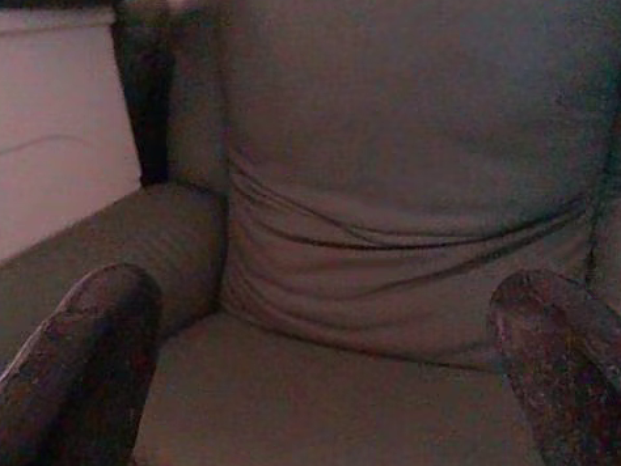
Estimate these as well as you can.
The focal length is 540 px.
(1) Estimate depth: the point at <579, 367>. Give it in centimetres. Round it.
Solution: 7cm.
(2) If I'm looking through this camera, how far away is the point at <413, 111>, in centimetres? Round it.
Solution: 66cm.
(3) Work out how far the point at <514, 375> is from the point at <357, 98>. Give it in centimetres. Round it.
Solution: 63cm.
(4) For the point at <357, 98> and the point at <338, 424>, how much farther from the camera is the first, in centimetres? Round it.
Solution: 10cm.
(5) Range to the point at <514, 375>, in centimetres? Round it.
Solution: 10cm.
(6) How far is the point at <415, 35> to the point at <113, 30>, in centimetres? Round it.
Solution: 48cm.
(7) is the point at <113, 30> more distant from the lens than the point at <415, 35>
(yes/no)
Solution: Yes.
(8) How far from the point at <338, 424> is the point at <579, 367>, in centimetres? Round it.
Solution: 55cm.
